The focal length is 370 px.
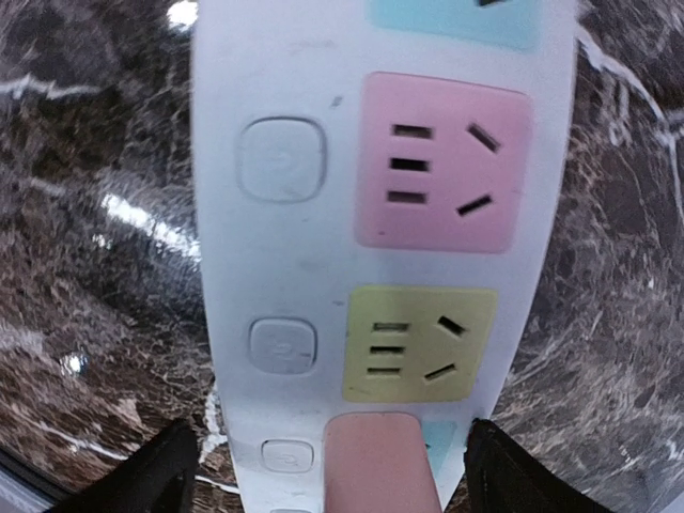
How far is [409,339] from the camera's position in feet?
0.265

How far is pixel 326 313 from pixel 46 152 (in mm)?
104

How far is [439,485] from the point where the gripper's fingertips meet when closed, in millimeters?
47

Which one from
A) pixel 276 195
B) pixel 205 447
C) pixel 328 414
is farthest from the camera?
pixel 205 447

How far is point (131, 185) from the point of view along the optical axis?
0.316 ft

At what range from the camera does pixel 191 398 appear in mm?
127

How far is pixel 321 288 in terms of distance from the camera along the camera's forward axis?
75mm

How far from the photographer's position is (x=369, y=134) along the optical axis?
0.064 meters

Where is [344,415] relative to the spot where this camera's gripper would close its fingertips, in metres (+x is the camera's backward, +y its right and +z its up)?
(0.004, 0.003, 0.011)

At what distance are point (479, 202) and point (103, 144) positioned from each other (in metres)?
0.103

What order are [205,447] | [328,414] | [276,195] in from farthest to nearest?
[205,447] → [328,414] → [276,195]

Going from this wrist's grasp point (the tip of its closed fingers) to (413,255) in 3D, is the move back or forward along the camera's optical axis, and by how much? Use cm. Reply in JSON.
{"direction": "back", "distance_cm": 2.1}

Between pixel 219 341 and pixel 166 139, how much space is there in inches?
2.25

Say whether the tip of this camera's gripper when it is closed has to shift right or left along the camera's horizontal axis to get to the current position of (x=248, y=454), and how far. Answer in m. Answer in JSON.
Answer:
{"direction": "left", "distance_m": 0.025}

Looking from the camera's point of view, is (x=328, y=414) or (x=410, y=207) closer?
(x=410, y=207)

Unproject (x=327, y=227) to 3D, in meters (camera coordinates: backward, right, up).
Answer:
(-0.070, -0.001, 0.006)

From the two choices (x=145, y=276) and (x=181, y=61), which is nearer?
(x=181, y=61)

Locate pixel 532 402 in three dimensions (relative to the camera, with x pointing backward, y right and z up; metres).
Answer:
(-0.131, 0.085, -0.061)

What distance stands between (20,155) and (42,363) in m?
0.093

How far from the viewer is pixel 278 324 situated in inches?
3.08

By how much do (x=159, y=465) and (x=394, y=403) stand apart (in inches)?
2.55

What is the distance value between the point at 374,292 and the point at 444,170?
2.9 cm

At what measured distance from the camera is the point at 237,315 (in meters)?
0.078

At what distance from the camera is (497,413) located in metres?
0.132

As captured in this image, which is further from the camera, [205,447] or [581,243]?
[205,447]

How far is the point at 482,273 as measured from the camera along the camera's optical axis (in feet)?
0.245

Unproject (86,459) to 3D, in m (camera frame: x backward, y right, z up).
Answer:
(-0.151, -0.137, -0.112)
